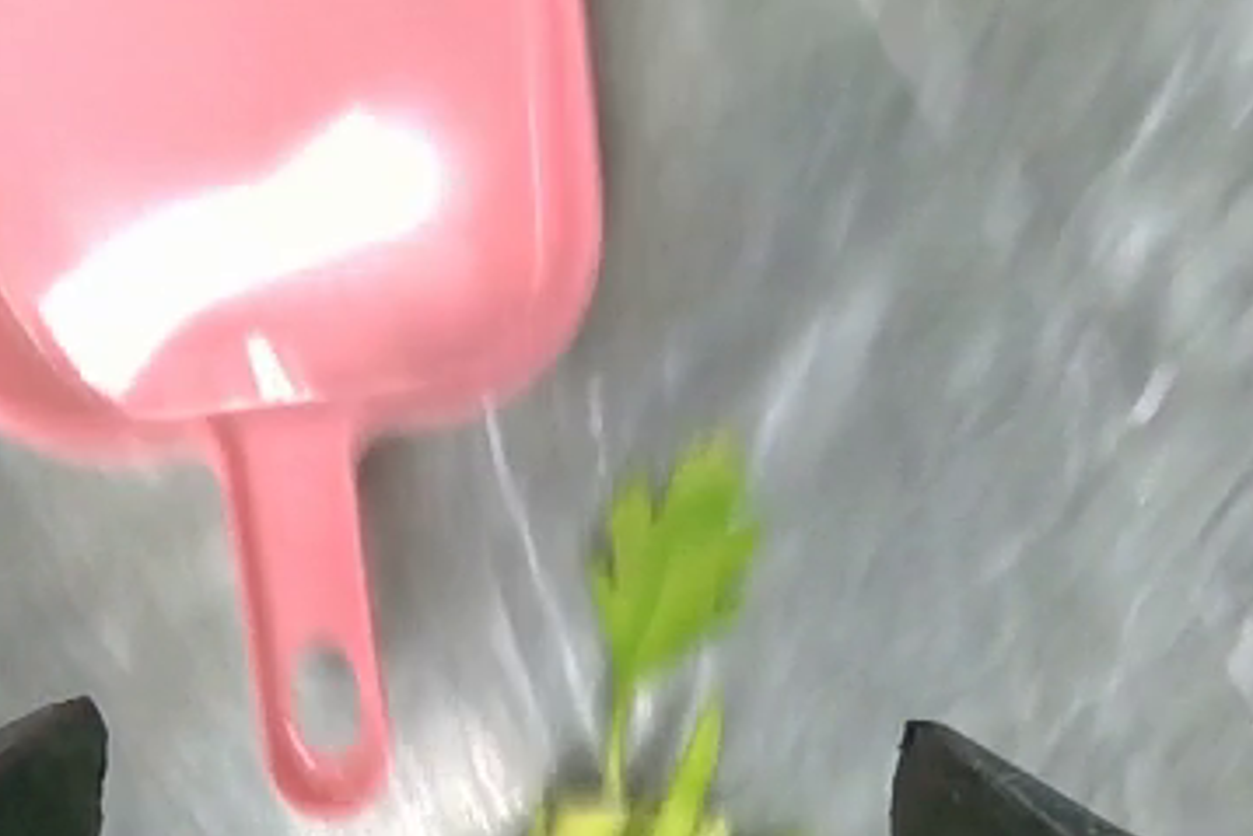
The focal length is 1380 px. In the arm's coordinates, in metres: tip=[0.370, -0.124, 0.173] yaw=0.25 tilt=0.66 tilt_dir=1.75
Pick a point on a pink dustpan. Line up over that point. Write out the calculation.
Pink dustpan: at (232, 120)
Going straight down, the gripper lands at: (490, 502)
Error right in the picture ~ -0.055 m
Error up in the picture ~ 0.082 m
Picture right, in the arm's axes = (cos(yaw), sin(yaw)) = (cos(0.25), sin(0.25)) = (0.969, 0.247)
Picture up, in the arm's axes = (-sin(yaw), cos(yaw)) = (-0.247, 0.969)
Move = error right * picture right + error up * picture up = -0.055 * (0.969, 0.247) + 0.082 * (-0.247, 0.969) = (-0.074, 0.066) m
New position = tip + move = (0.370, -0.124) + (-0.074, 0.066) = (0.296, -0.058) m
Distance to move = sqrt((-0.074)**2 + 0.066**2) = 0.099 m
Lined up to begin with (within 0.02 m)? 0.099 >= 0.02, so no
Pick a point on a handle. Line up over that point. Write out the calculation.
Handle: at (288, 456)
Going straight down, the gripper lands at: (490, 502)
Error right in the picture ~ -0.041 m
Error up in the picture ~ 0.015 m
Picture right, in the arm's axes = (cos(yaw), sin(yaw)) = (cos(0.25), sin(0.25)) = (0.969, 0.247)
Picture up, in the arm's axes = (-sin(yaw), cos(yaw)) = (-0.247, 0.969)
Move = error right * picture right + error up * picture up = -0.041 * (0.969, 0.247) + 0.015 * (-0.247, 0.969) = (-0.043, 0.004) m
New position = tip + move = (0.370, -0.124) + (-0.043, 0.004) = (0.327, -0.120) m
Distance to move = sqrt((-0.043)**2 + 0.004**2) = 0.043 m
Lined up to begin with (within 0.02 m)? 0.043 >= 0.02, so no
